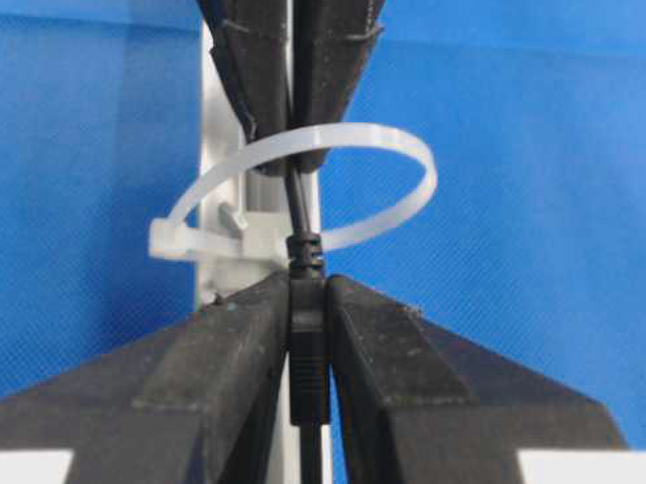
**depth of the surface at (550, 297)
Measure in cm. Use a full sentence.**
The surface at (550, 297) appears at a camera distance of 22.5 cm.

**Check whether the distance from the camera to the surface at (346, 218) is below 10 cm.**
No.

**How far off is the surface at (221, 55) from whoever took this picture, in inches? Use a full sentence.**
Seen from the camera, the surface at (221, 55) lies at a depth of 5.4 in.

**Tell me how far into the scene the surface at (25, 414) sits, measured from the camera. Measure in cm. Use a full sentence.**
The surface at (25, 414) sits 7.2 cm from the camera.

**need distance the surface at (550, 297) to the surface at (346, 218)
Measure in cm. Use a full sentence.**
The distance from the surface at (550, 297) to the surface at (346, 218) is 5.8 cm.

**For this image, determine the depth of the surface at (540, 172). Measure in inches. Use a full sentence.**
The surface at (540, 172) appears at a camera distance of 9.7 in.

